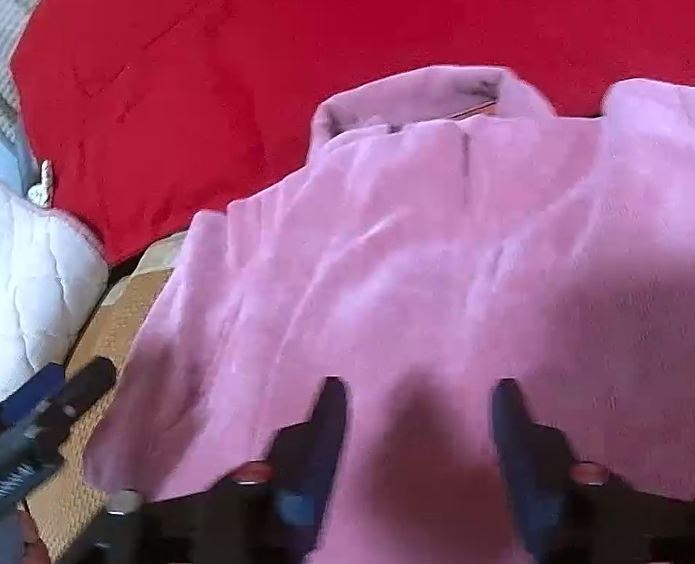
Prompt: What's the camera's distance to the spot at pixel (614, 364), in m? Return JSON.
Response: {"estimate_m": 0.125}

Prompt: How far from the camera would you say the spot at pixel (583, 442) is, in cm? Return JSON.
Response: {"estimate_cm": 11.8}

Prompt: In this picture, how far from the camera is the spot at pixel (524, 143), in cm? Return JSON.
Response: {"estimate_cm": 21.1}

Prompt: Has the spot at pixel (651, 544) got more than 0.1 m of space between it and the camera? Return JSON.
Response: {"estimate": false}

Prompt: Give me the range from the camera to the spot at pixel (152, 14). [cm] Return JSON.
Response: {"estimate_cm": 42.9}

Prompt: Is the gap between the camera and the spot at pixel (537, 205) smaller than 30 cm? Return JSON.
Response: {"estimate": true}

